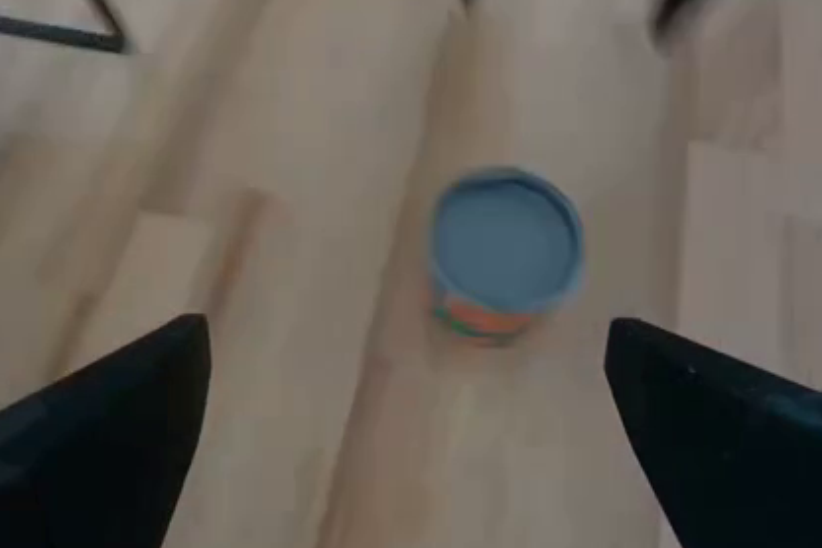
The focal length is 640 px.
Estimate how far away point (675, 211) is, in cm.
32.1
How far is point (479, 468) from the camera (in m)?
0.28
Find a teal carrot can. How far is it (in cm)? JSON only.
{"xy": [507, 231], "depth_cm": 26.5}
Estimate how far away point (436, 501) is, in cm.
27.3
